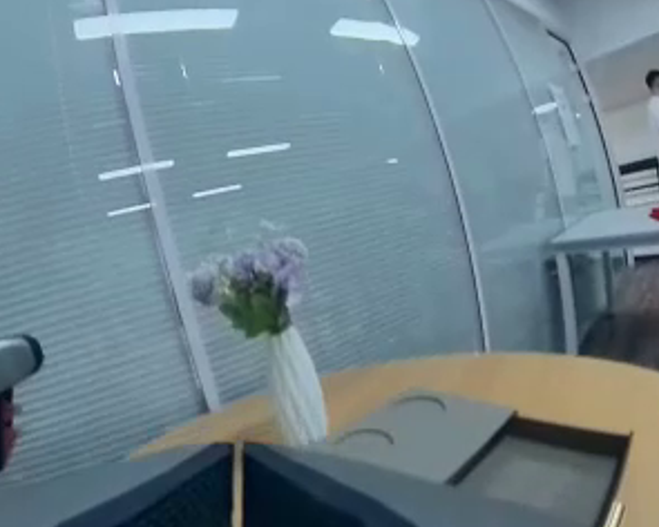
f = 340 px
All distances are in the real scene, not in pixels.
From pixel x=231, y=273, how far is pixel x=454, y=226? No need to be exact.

107 cm

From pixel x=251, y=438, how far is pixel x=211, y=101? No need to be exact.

80 cm

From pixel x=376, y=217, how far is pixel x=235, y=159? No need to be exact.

46 cm

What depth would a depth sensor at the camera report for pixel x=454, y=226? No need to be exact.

126 cm

